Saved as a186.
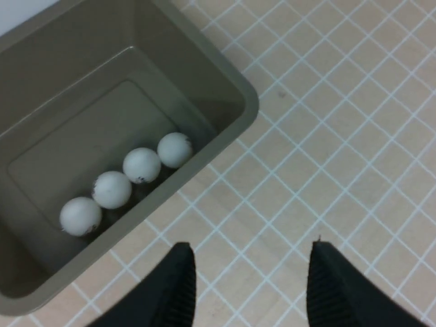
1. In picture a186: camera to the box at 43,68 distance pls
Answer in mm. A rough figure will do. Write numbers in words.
Four hundred fifty-four millimetres.
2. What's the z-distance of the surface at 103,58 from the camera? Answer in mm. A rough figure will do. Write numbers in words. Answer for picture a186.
Five hundred six millimetres.
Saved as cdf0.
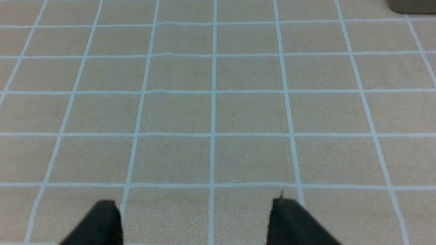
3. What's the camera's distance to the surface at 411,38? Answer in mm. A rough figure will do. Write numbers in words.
Three hundred eighty-one millimetres.
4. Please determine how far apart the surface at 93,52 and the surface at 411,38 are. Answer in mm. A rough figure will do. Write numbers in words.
Two hundred twenty-six millimetres.
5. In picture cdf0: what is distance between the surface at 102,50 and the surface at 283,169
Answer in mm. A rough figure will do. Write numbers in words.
One hundred fifty-nine millimetres.
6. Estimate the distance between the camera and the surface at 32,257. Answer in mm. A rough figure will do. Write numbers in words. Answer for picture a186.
Four hundred thirty-three millimetres.
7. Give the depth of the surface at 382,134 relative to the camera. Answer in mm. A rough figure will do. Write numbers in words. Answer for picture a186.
Five hundred fifteen millimetres.
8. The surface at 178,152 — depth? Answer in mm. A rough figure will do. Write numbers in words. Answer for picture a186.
Four hundred forty-nine millimetres.
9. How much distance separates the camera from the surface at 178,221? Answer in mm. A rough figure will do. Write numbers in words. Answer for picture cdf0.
Two hundred seventy-one millimetres.
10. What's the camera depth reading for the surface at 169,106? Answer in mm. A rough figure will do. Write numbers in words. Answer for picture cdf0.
Three hundred twenty-nine millimetres.
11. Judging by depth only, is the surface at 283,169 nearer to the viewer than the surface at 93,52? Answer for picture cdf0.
Yep.
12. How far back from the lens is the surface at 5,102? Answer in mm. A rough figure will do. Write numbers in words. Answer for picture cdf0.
Three hundred twenty-nine millimetres.
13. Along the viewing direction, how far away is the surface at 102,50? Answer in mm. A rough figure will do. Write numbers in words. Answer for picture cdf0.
Three hundred sixty-seven millimetres.
